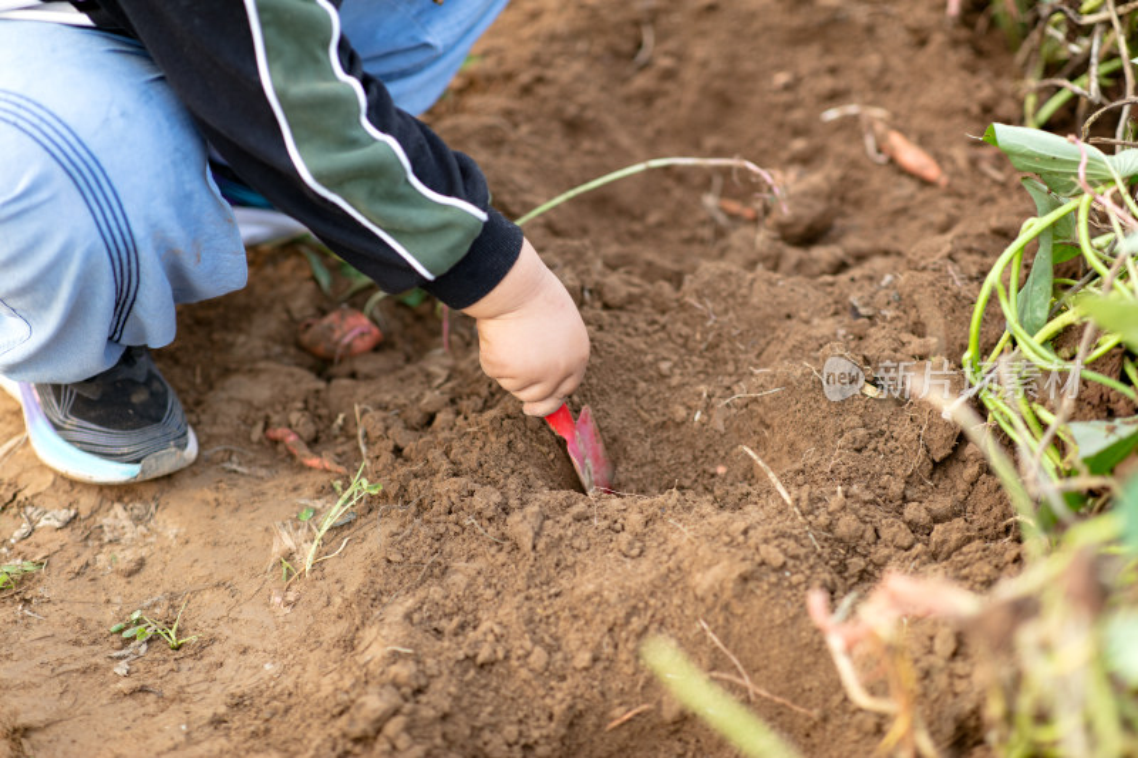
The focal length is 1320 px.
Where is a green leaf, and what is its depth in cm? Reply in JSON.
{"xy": [1041, 265], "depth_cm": 76.4}
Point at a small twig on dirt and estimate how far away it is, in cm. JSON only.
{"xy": [783, 492], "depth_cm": 77.1}
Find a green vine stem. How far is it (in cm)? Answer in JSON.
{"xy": [652, 167], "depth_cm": 104.3}
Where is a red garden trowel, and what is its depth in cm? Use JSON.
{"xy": [583, 448], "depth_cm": 84.1}
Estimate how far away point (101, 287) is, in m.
0.773
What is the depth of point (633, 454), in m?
0.861
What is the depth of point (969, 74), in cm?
109.8
